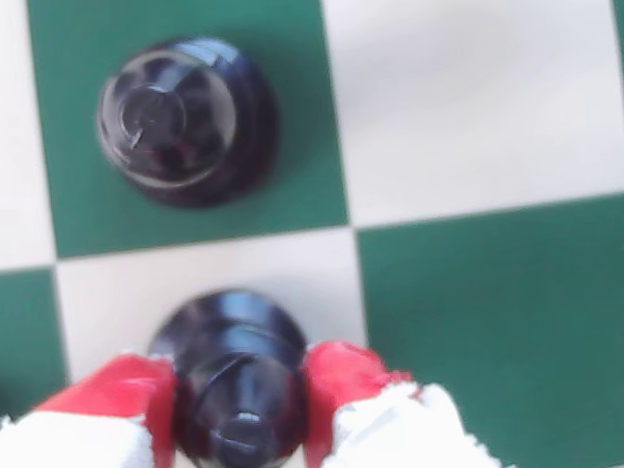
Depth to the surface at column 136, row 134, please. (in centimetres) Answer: 9.3
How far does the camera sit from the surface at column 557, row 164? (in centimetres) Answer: 13.7
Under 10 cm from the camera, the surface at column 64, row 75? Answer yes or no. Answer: No.
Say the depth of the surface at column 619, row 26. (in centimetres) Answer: 13.6
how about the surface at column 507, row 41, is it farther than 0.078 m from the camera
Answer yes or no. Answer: Yes.
